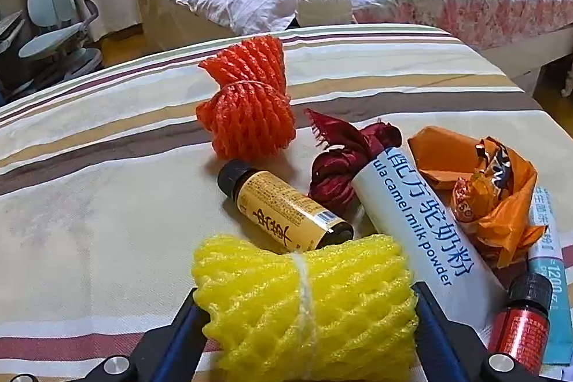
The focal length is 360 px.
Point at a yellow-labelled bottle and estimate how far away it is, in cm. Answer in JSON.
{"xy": [282, 214], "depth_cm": 14.3}
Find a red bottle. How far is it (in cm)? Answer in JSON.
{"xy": [520, 325], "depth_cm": 10.2}
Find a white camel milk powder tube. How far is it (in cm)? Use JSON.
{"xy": [425, 237], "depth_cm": 13.0}
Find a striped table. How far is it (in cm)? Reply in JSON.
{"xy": [13, 232], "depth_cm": 16.6}
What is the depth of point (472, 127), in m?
0.214
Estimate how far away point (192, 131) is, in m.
0.222
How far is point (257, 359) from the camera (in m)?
0.086
